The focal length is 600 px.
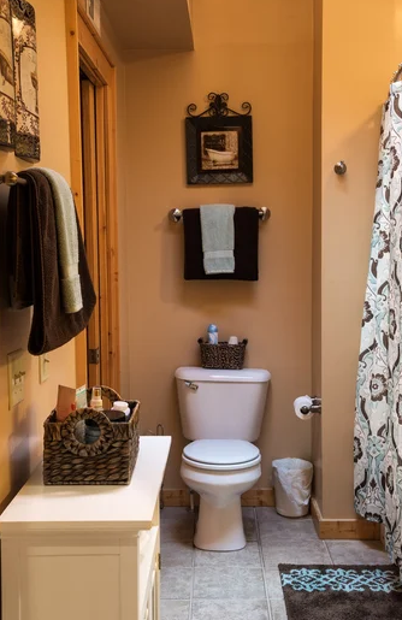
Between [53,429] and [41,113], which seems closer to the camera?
[53,429]

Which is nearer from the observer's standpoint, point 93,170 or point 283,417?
point 93,170

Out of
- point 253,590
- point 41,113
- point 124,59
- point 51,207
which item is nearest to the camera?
point 51,207

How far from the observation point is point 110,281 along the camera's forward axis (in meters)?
2.72

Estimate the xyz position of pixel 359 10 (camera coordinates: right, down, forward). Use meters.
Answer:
(0.70, -1.33, 2.63)

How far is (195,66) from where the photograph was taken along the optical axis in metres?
3.05

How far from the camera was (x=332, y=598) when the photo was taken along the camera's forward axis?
230 cm

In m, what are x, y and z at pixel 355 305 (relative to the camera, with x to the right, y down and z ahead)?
(0.70, -0.02, 2.74)

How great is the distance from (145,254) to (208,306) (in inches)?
16.9

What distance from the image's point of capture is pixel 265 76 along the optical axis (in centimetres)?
304

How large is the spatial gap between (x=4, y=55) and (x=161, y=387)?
2.21m

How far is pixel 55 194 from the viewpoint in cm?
128

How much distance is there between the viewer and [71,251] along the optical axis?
1.31 metres

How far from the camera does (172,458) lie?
322cm

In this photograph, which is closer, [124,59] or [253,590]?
[253,590]

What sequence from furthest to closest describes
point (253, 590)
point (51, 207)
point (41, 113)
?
point (253, 590)
point (41, 113)
point (51, 207)

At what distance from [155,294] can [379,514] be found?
150 cm

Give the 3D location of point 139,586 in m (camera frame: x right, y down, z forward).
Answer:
(-0.13, 0.56, 1.24)

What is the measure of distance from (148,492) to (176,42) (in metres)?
2.35

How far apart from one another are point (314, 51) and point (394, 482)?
2036 mm

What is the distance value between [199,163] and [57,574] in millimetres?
2273

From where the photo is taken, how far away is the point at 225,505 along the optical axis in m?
2.69

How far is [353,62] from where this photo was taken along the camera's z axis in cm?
266
